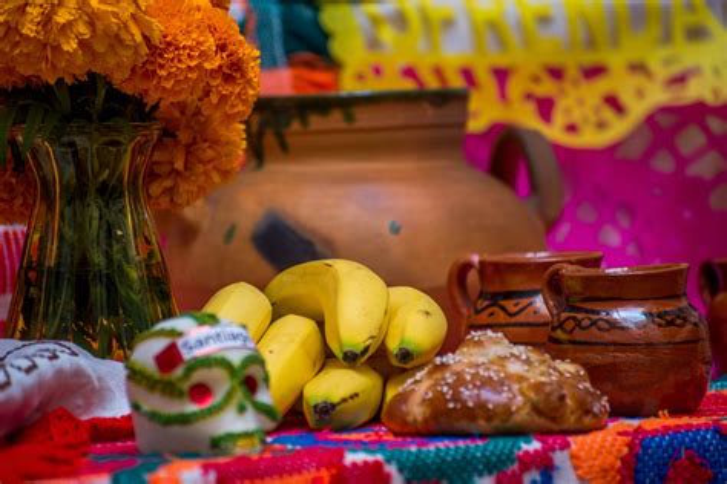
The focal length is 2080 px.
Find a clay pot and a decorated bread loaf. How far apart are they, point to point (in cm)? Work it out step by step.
Clay pot: at (361, 195), depth ≈ 171.3 cm
Decorated bread loaf: at (496, 392), depth ≈ 118.6 cm
Gap across the image ≈ 14.7 cm
Depth gap = 171.3 − 118.6 = 52.7 cm
Straight-line distance = √(gap across the image² + depth gap²) = √(14.7² + 52.7²) = 54.7 cm
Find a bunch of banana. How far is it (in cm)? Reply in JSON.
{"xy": [347, 336], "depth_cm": 125.9}
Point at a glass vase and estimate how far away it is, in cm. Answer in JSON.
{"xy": [91, 242], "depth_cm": 133.0}
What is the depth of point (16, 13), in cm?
125.7
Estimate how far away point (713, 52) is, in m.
2.308
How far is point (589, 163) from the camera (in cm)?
235.0
